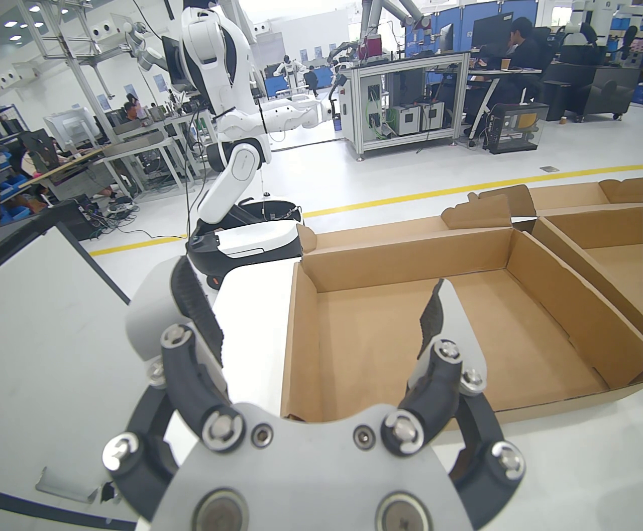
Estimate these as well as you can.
Which has the larger depth value, point (552, 43) or point (83, 162)? Return JSON.
Answer:
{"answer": "point (83, 162)"}
How much distance separates the camera from point (484, 216)? Use feet. Return JSON.
Answer:
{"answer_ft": 1.3}
If you measured from the camera, would point (296, 188) or point (204, 226) be closer? Return JSON.
Answer:
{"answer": "point (204, 226)"}
Give the depth of point (437, 171) relative to the camera. Use feet. Return JSON.
Answer:
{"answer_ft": 7.8}
For this image, determine the depth of point (525, 72). Use feet. Return JSON.
Answer:
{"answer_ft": 7.0}
